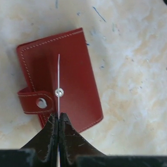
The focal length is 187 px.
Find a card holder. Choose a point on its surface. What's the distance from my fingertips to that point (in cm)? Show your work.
Where the fingertips would meet: pixel (59, 118), depth ≈ 14.9 cm
Card holder: pixel (80, 76), depth ≈ 19.5 cm
Ahead = object depth − fingertip depth = 19.5 − 14.9 = 4.6 cm
Right of the fingertips ≈ 2.3 cm
Down from the fingertips ≈ -3.7 cm
Straight-line distance = √(ahead² + right² + down²) = √(4.6² + 2.3² + (-3.7)²) = 6.3 cm
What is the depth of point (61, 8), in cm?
19.9
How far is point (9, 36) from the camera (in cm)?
17.8
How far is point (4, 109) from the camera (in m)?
0.185
